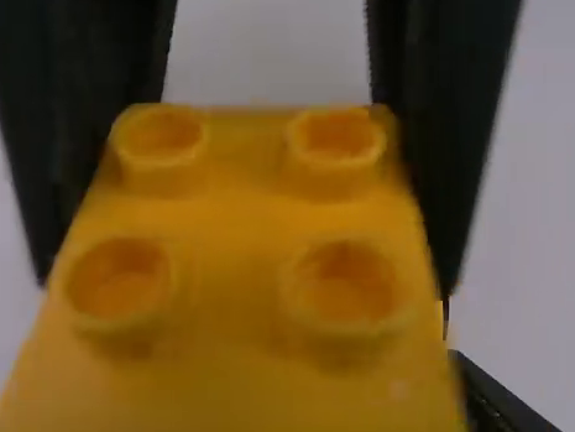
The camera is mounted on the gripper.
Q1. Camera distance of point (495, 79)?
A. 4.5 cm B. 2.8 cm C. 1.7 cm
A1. A

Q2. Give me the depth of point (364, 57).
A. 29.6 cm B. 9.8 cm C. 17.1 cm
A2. C

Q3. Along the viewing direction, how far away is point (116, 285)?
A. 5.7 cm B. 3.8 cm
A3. A

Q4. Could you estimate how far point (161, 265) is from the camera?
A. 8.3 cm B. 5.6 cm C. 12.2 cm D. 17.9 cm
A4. B

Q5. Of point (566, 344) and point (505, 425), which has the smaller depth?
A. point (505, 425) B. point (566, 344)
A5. A

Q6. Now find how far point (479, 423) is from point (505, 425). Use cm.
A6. 0.8 cm.

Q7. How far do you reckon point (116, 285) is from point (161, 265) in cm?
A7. 0.6 cm.

